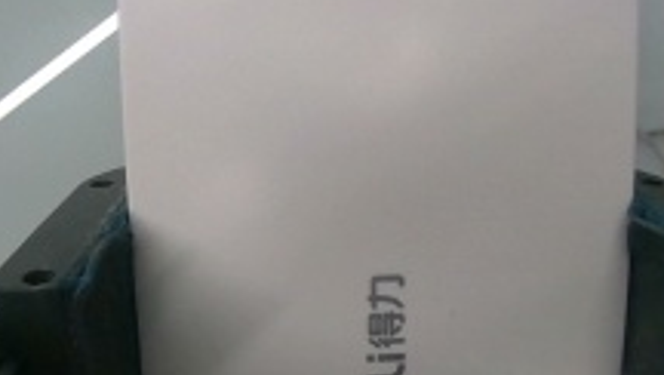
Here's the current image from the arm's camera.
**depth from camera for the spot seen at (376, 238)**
~93 mm

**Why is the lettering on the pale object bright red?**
The lettering isn't red; it's dark grey.

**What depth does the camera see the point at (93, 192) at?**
~102 mm

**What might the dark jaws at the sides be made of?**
They look like dark plastic or metal, with some bluish material along the inner edges.

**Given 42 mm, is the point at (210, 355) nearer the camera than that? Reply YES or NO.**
NO

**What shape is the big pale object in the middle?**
It looks like a flat rectangle with straight sides.

